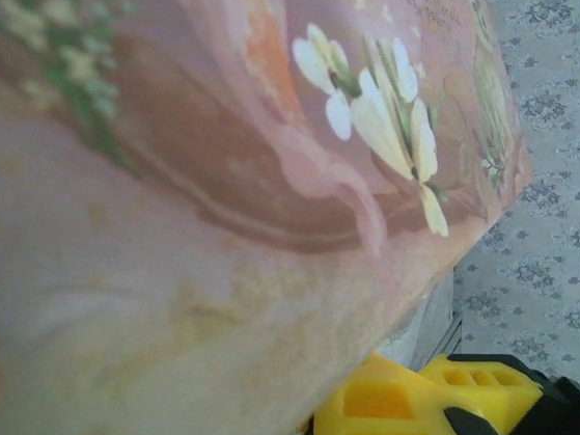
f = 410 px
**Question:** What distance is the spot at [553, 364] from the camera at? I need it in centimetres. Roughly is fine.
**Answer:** 58

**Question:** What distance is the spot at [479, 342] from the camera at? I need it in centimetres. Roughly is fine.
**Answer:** 64

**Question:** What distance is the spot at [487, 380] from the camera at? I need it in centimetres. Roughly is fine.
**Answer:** 16

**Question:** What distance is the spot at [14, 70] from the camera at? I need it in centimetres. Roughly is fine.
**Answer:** 4

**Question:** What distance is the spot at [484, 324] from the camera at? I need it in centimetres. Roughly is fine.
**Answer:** 63

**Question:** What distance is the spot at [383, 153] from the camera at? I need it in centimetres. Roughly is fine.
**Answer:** 7

